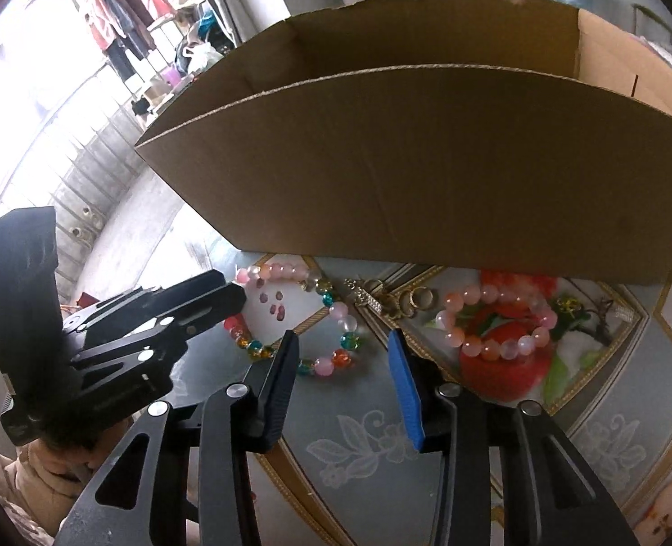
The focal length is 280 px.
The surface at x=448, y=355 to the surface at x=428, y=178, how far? Approx. 8.5 centimetres
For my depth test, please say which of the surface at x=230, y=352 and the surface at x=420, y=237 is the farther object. The surface at x=230, y=352
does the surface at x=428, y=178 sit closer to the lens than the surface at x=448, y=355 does Yes
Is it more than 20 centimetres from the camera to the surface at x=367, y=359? No
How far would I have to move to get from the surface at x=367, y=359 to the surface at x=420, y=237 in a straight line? Approx. 6.7 centimetres
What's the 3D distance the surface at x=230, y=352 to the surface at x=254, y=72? Approx. 22.1 centimetres
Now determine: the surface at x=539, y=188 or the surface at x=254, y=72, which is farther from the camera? The surface at x=254, y=72
